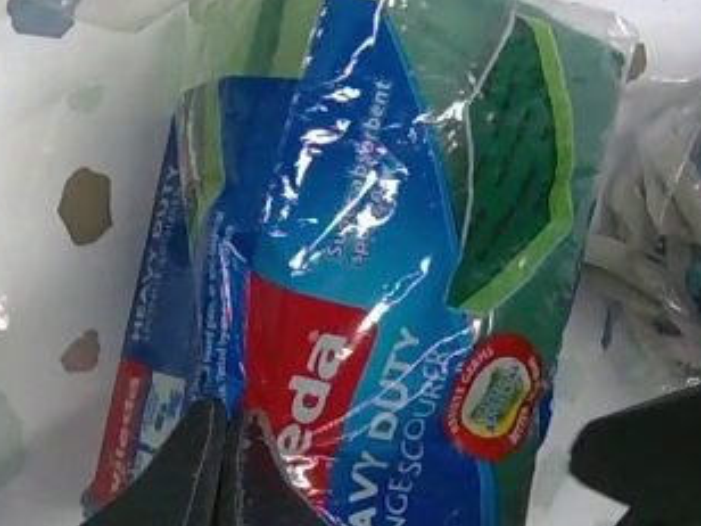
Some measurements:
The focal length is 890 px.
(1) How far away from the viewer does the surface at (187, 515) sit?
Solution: 9.4 centimeters
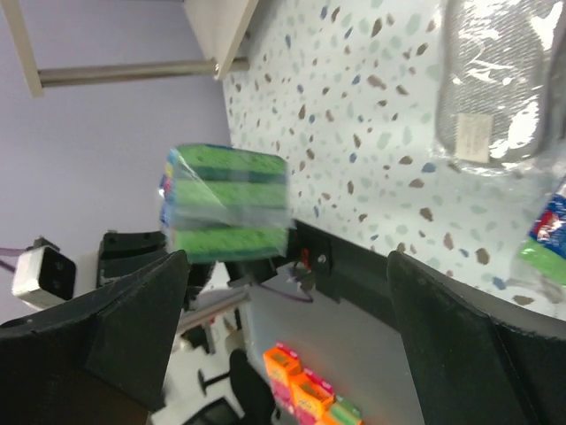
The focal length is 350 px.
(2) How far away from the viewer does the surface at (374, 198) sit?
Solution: 48.0 centimeters
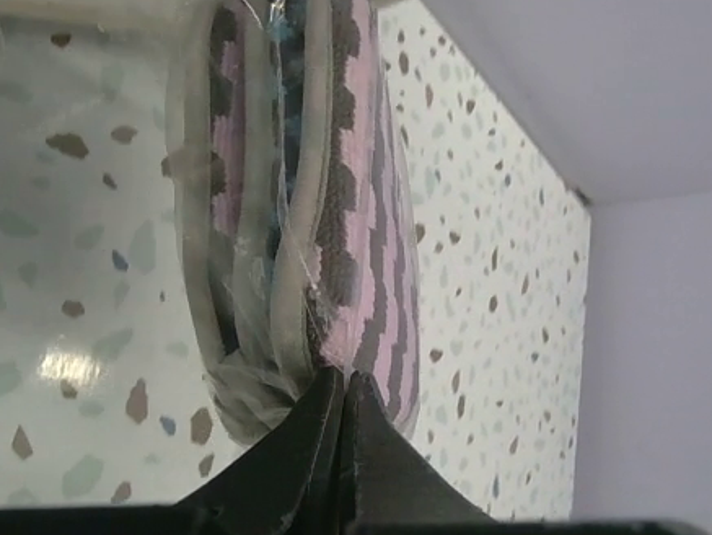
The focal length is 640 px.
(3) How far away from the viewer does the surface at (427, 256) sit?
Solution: 51.8 centimeters
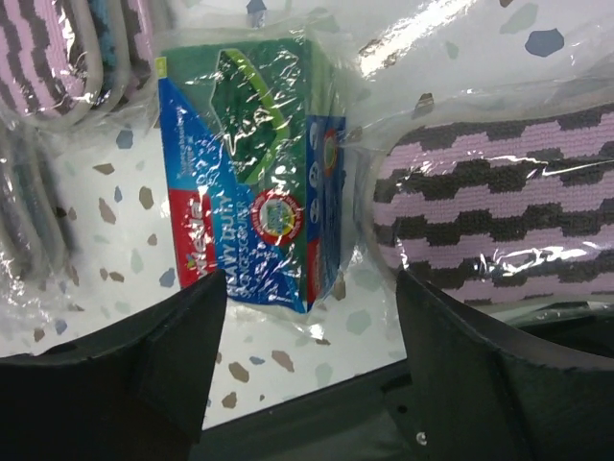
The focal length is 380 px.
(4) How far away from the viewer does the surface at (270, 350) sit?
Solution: 27.0 centimeters
